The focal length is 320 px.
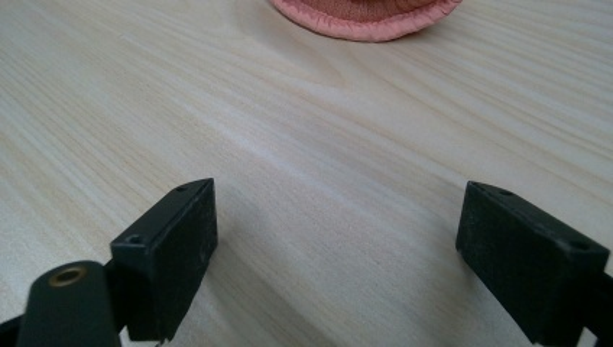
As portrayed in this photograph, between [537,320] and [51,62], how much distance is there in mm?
199

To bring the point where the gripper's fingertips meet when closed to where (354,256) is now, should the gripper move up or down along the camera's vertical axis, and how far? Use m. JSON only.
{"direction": "down", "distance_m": 0.020}

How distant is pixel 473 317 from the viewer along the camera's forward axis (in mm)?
93

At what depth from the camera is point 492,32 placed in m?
0.157

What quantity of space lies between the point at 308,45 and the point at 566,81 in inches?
4.65

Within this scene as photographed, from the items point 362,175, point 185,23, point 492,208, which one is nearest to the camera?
point 492,208

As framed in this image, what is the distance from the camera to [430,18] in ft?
0.463

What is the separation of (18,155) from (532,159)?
0.648ft

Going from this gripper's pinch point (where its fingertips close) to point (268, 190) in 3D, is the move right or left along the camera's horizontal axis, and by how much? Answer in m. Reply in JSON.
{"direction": "left", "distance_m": 0.022}

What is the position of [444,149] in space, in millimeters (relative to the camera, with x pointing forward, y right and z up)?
(122, 54, 9)

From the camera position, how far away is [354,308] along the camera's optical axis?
0.308ft

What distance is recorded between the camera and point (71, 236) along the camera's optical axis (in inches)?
4.09

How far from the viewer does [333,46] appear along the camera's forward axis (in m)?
0.150

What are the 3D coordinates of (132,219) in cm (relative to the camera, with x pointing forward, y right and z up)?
(10.6, -5.9, -1.6)

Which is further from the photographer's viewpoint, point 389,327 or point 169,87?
point 169,87

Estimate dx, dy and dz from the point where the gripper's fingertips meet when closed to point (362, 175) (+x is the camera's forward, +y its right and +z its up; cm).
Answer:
(0.4, 1.2, 0.6)

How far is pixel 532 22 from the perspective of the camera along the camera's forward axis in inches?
6.34

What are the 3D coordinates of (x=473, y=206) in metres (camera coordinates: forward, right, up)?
(0.082, 0.044, -0.009)

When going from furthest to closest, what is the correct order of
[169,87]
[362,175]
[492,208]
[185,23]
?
[185,23], [169,87], [362,175], [492,208]

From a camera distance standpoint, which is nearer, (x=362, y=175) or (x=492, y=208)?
(x=492, y=208)

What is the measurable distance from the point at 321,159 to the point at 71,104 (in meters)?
0.108

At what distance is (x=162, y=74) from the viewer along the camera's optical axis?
140 millimetres

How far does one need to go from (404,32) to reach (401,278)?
0.367 ft

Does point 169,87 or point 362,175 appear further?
point 169,87

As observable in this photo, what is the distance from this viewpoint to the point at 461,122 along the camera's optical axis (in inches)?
5.08

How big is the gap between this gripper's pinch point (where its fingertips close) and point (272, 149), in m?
0.028

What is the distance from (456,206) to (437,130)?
1.29 inches
